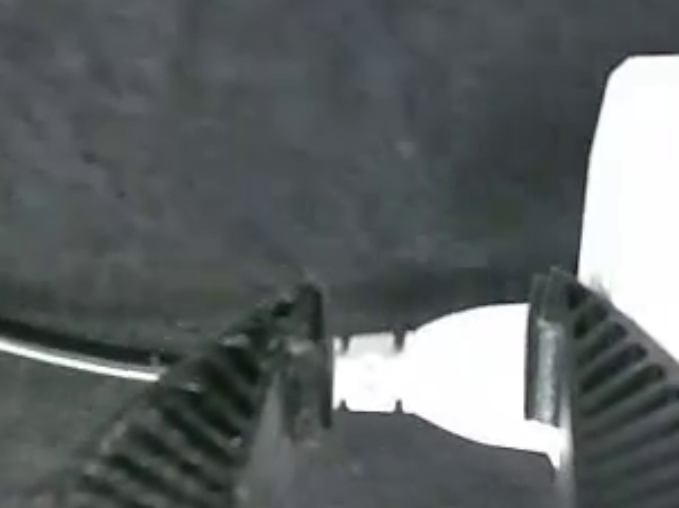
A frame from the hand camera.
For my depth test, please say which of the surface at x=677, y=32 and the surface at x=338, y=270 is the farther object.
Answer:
the surface at x=338, y=270
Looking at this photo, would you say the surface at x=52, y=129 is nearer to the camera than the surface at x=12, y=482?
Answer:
yes
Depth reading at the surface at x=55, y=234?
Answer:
approx. 0.147 meters
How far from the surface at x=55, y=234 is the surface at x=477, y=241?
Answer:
approx. 0.059 meters
